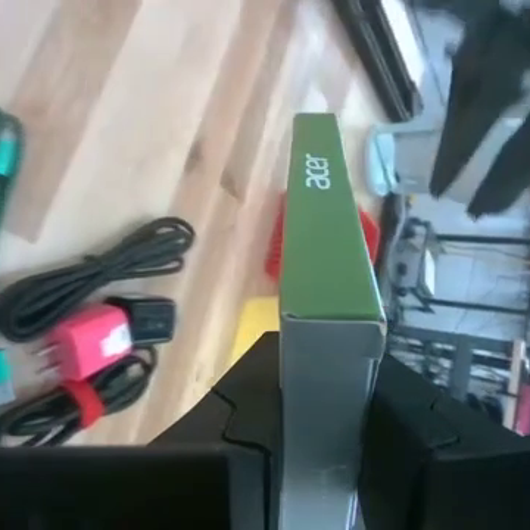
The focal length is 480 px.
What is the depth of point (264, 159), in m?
0.466
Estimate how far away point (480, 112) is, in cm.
23.9
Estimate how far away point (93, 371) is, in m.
0.282
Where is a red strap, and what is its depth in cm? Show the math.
Location: (81, 390)
Endpoints: (76, 381), (95, 421)
Size in the image = sqrt((95 - 76)**2 + (421 - 381)**2) = 44 px
Physical size ~ 2.7 cm
Distance from the camera = focal length * physical size / size in the image = 480 * 2.7 / 44 = 29.5 cm
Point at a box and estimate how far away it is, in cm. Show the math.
Location: (330, 301)
Endpoints: (280, 320), (383, 320)
Size in the image = 383 - 280 = 103 px
Physical size ~ 1.5 cm
Distance from the camera = focal length * physical size / size in the image = 480 * 1.5 / 103 = 7.0 cm
